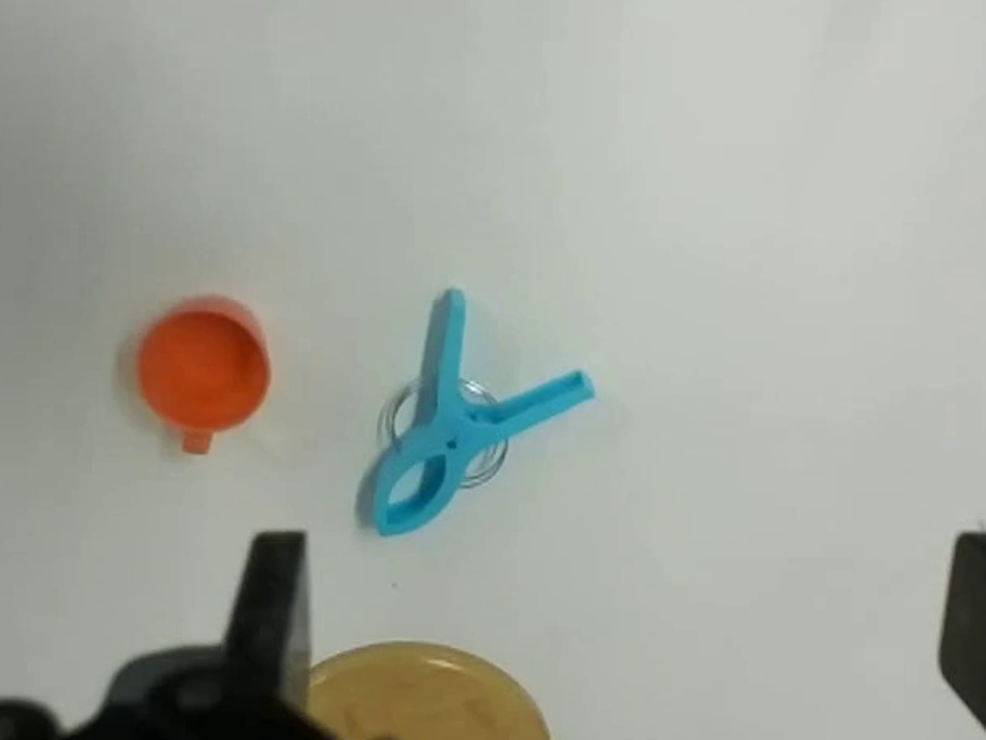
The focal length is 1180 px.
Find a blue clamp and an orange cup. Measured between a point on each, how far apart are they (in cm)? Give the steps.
Blue clamp: pixel (456, 429), depth ≈ 54.3 cm
Orange cup: pixel (205, 373), depth ≈ 51.3 cm
Gap in the image plane ≈ 11.3 cm
Depth gap = 54.3 - 51.3 = 3.0 cm
Distance = √(gap in the image plane² + depth gap²) = √(11.3² + 3.0²) = 11.7 cm
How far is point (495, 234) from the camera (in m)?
0.525
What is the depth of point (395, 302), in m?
0.537
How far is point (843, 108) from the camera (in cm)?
50.3
